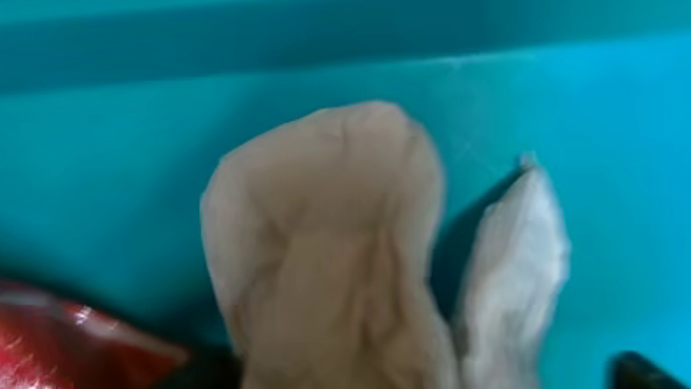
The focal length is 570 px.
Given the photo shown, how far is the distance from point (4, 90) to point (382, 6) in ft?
0.27

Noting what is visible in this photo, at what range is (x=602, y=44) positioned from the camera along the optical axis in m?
0.12

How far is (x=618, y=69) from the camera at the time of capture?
0.12 meters

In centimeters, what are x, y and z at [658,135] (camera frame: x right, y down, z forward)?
(7.4, -1.4, 12.5)

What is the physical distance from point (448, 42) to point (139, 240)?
81 millimetres

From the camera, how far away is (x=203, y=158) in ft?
0.43

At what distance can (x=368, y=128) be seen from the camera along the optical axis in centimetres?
10.0

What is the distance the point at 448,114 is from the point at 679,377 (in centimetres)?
8.4

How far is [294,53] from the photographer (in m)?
0.13

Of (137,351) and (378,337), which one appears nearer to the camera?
(378,337)

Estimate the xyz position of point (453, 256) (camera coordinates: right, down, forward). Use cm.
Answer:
(2.5, 1.4, 12.9)

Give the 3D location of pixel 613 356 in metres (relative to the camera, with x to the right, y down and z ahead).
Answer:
(0.063, 0.038, 0.128)

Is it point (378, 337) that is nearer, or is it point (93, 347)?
point (378, 337)

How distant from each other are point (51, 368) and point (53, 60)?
61 millimetres

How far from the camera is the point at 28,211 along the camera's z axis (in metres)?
0.13

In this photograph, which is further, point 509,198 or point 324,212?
point 509,198

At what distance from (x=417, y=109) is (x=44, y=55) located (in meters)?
0.08

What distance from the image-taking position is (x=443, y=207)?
128 mm

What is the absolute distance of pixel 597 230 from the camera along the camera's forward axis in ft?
0.42

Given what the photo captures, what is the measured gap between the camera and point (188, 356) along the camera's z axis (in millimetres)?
120

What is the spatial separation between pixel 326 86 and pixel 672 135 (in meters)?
0.08
